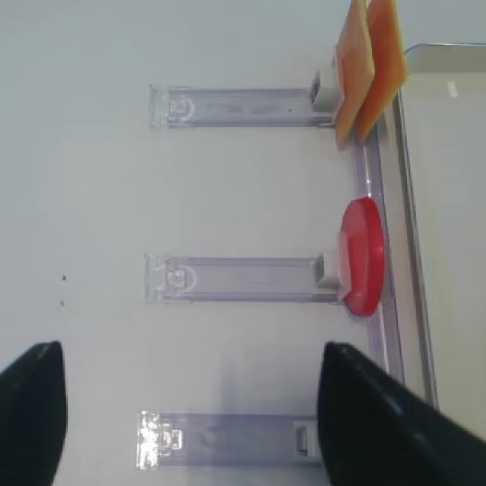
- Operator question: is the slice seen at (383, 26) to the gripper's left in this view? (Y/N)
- N
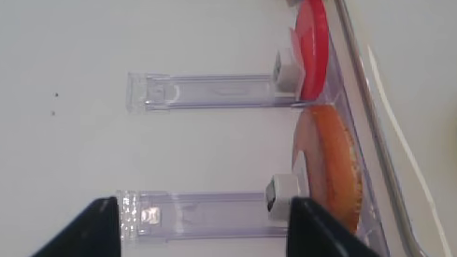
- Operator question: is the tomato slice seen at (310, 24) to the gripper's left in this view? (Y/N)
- N
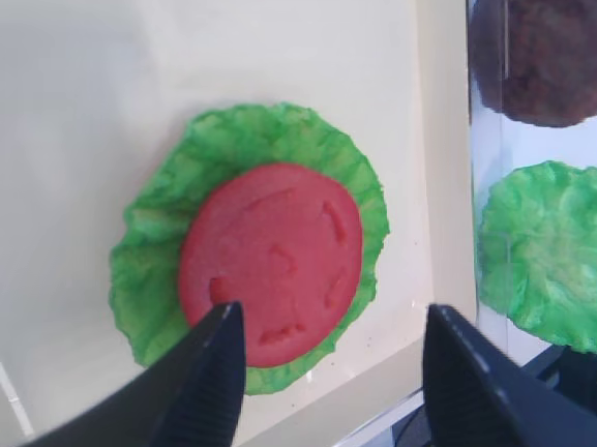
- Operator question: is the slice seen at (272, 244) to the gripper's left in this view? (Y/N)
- Y
